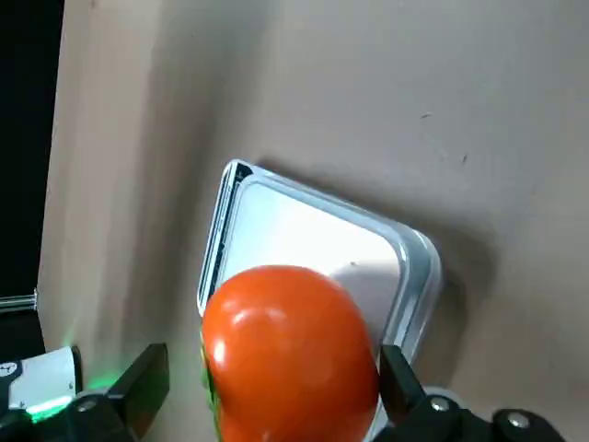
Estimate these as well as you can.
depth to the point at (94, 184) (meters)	0.701
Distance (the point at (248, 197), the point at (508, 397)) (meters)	0.181
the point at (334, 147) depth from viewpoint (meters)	0.240
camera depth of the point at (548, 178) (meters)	0.150
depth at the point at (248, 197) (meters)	0.245
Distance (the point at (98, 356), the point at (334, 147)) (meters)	0.628
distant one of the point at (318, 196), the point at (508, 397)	point at (318, 196)
